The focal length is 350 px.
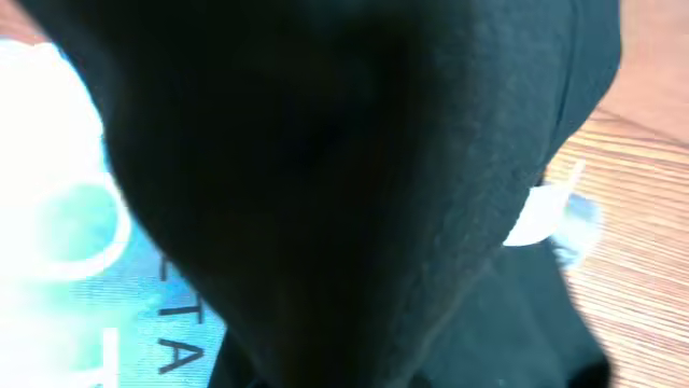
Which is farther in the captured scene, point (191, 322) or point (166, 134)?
point (191, 322)

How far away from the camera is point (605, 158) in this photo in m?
0.29

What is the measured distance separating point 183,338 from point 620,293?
12.26 inches

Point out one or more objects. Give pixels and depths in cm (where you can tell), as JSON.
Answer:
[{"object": "light blue shirt", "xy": [65, 216], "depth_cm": 11.8}, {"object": "label", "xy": [580, 229], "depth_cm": 16.6}, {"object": "black clothes", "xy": [345, 162]}]

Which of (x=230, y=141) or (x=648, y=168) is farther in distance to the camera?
(x=648, y=168)

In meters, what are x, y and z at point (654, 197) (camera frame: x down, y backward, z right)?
(0.002, -0.292, 0.261)

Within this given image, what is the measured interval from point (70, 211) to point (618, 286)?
1.152 feet

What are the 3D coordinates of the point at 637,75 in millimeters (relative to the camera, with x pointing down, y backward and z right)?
(-82, -238, 201)

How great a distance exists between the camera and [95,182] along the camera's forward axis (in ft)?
0.41

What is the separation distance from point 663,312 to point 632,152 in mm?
131

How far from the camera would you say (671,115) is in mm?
266

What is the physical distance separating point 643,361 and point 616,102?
20.0 cm

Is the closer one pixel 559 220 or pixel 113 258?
pixel 113 258

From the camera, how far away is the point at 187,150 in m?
0.10

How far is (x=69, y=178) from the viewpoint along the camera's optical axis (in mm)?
122

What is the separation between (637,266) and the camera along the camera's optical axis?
0.28 metres

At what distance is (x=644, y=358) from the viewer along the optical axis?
26.5 cm

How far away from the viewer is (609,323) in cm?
26.5
